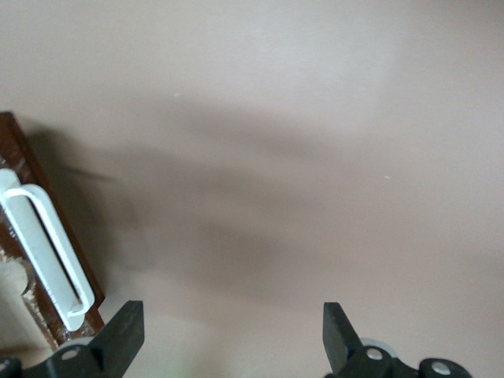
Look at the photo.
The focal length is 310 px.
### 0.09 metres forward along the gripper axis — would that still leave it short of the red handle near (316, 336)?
No red handle in view, so I can't say.

